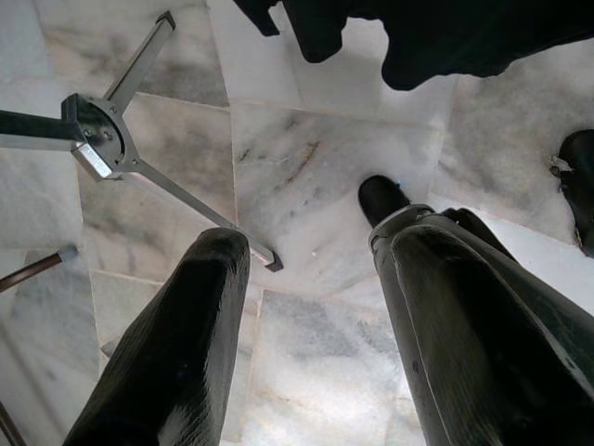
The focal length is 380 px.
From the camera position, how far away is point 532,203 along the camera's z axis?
0.591 m

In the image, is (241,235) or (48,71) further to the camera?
(48,71)

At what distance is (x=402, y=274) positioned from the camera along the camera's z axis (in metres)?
0.097

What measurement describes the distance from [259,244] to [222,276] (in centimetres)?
55.2

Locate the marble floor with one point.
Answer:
[307, 166]

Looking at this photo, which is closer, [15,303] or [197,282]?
[197,282]

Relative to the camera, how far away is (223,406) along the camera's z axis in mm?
78

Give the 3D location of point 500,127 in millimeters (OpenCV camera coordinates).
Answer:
(311, -147, 584)

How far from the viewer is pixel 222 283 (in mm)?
71

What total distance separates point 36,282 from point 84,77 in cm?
44.6

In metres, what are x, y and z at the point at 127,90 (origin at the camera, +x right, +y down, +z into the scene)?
(-0.206, -0.157, 0.448)

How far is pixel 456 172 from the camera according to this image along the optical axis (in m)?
0.605

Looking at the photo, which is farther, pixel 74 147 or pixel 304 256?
pixel 304 256

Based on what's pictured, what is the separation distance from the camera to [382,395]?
2.230 ft

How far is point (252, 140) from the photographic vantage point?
658 millimetres

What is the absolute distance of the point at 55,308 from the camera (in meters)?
0.812

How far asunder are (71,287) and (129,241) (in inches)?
7.33

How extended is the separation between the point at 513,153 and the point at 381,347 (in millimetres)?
386
